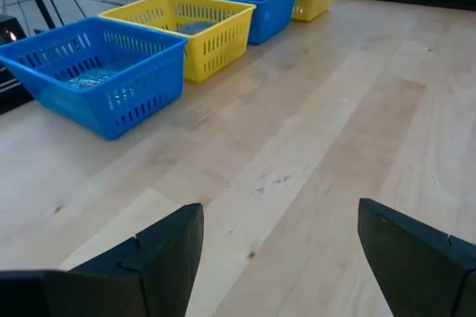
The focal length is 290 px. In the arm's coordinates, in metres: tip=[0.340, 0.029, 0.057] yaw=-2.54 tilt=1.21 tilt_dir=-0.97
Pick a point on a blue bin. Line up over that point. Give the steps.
Blue bin: pixel (97, 46)
Going straight down, the gripper lands at: (270, 290)
Error right in the image ≈ -0.189 m
Error up in the image ≈ 0.266 m
Image right, in the arm's axes = (cos(yaw), sin(yaw)) = (cos(-2.54), sin(-2.54)) = (-0.824, -0.566)
Image up, in the arm's axes = (-sin(yaw), cos(yaw)) = (0.566, -0.824)
Move = error right × image right + error up × image up = -0.189 × (-0.824, -0.566) + 0.266 × (0.566, -0.824) = (0.306, -0.112) m
Goal = tip + move = (0.340, 0.029) + (0.306, -0.112) = (0.646, -0.083) m
Distance to move = √(0.306² + (-0.112)²) = 0.326 m
Lined up to begin with (within 0.02 m)? 0.326 ≥ 0.02, so no
